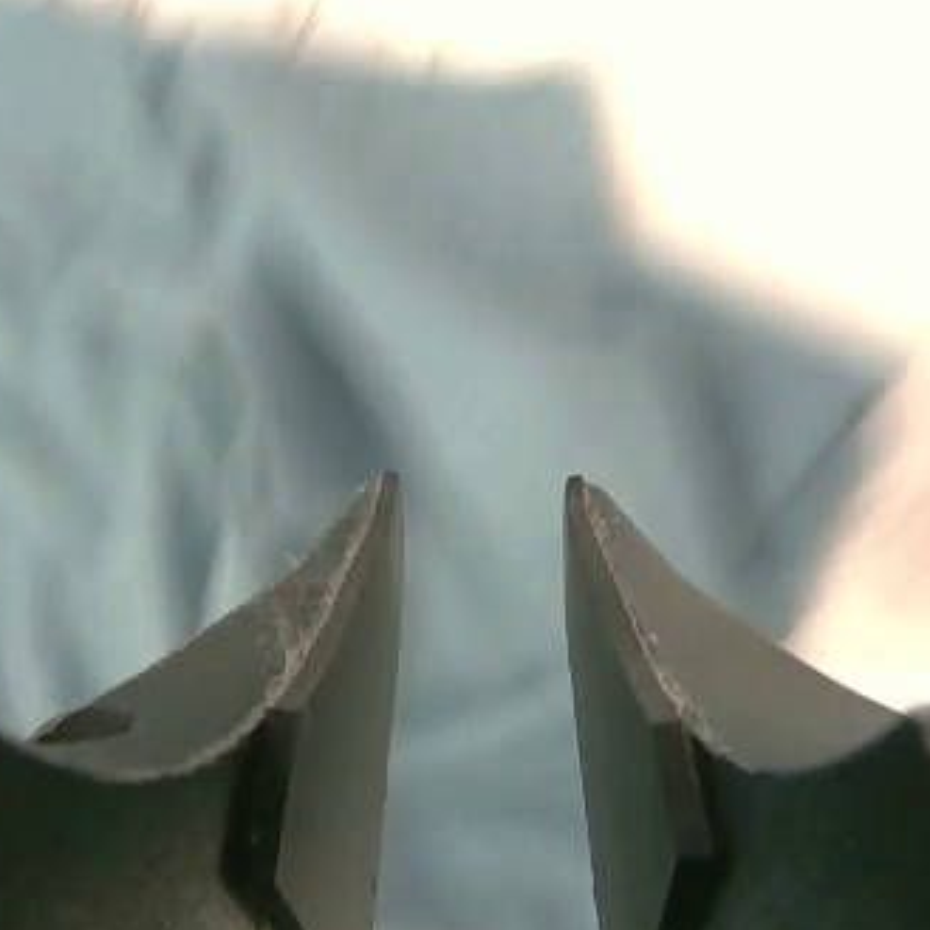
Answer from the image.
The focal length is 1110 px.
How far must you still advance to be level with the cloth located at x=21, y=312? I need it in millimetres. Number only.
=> 135
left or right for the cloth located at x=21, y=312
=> left
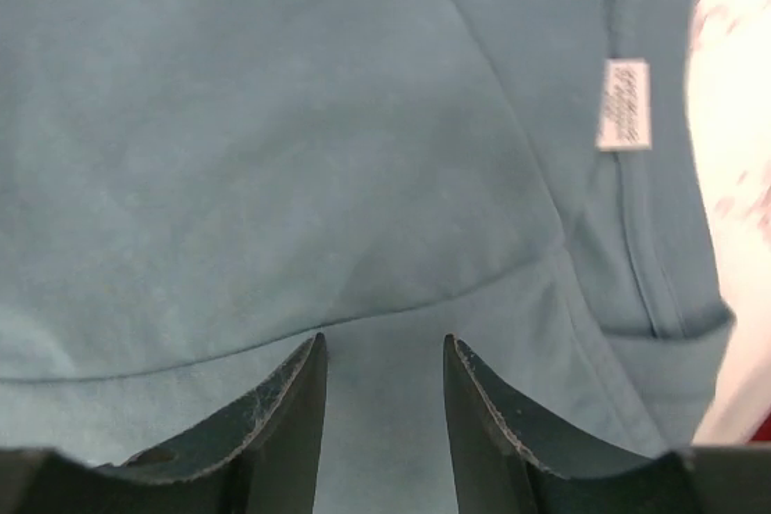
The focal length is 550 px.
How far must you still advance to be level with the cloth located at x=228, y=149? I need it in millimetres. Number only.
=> 39
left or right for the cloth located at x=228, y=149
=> left
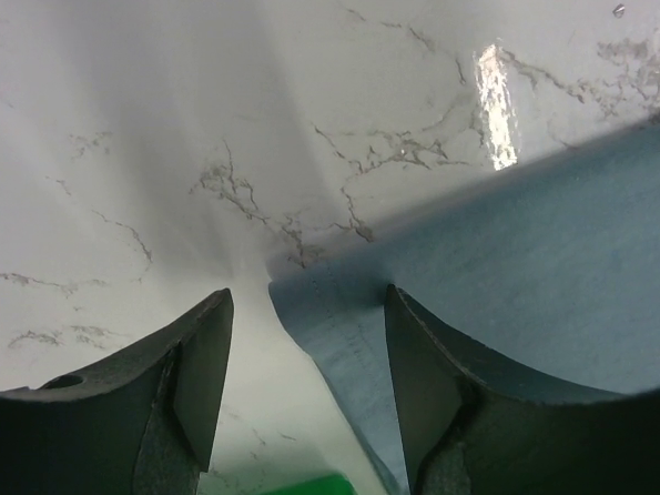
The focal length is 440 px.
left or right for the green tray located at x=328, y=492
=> right
